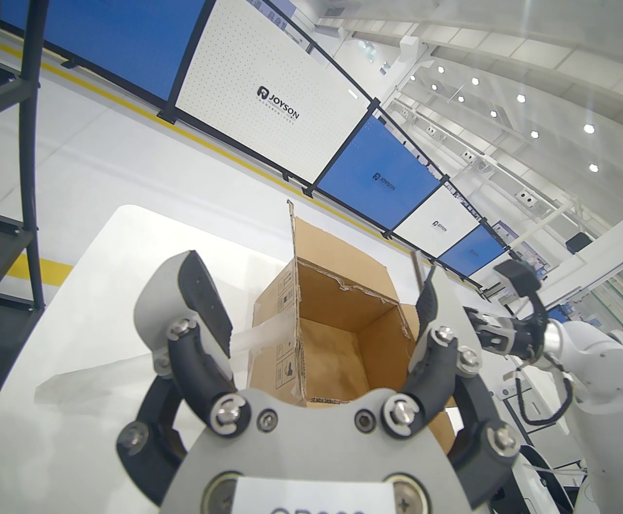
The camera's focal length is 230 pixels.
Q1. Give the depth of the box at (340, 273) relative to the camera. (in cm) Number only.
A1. 48

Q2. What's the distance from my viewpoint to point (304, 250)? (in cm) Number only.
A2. 45

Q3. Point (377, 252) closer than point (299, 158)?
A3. No.

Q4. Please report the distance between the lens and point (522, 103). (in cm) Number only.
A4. 455

